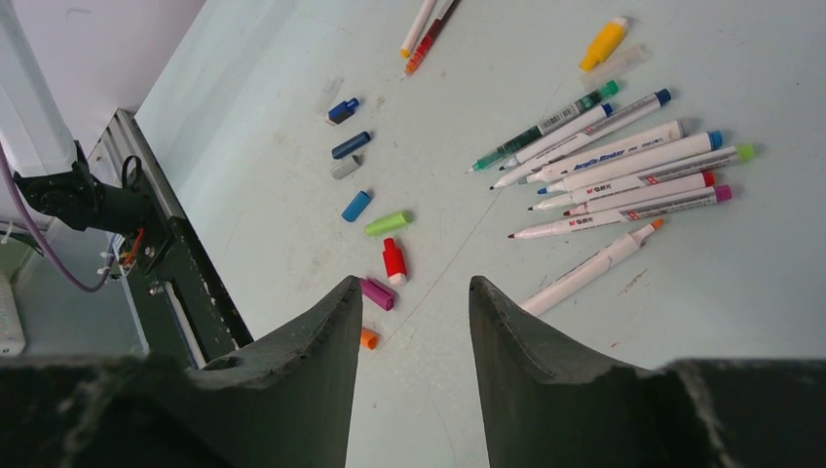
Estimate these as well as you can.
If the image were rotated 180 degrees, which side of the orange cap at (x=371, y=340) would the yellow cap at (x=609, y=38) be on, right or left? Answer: Left
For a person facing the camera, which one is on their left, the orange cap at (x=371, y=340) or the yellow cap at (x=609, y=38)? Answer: The yellow cap
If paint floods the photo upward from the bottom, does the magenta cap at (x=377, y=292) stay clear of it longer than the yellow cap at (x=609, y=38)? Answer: No
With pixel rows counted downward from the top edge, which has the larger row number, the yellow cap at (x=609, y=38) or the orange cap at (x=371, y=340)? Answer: The orange cap
